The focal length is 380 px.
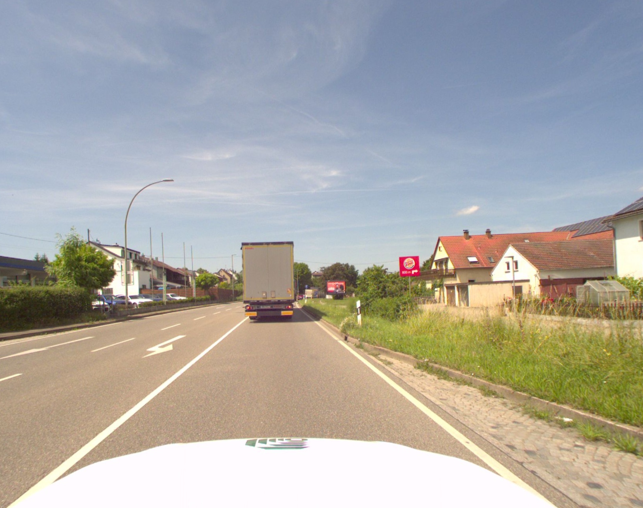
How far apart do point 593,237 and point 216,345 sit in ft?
153

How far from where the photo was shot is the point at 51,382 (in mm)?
5902

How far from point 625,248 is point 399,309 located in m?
22.0

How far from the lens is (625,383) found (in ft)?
16.7

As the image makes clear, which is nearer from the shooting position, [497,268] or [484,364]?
[484,364]

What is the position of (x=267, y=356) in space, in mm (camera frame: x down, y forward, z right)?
(2404, 8758, -1332)

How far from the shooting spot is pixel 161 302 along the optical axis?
3243 centimetres

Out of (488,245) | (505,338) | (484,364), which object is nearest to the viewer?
(484,364)

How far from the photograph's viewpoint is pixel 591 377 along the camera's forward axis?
558 centimetres

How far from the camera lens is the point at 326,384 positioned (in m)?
6.21

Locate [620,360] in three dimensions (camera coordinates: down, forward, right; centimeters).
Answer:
(150, 584, 410)

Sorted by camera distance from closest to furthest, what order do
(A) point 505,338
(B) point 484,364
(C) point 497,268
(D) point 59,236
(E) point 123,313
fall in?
(B) point 484,364 < (A) point 505,338 < (D) point 59,236 < (E) point 123,313 < (C) point 497,268

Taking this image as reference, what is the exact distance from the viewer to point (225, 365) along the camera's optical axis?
7.64 metres

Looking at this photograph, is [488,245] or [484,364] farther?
[488,245]

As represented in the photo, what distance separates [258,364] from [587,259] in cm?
4251

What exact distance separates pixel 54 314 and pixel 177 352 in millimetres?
12219

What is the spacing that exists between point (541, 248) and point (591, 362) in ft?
136

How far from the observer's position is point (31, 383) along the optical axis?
19.3ft

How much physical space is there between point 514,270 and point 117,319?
39562 millimetres

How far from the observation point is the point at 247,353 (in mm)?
9263

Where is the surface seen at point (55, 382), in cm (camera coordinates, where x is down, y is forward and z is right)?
(221, 598, -469)

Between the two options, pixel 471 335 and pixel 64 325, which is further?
pixel 64 325

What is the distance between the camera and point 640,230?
96.9 ft
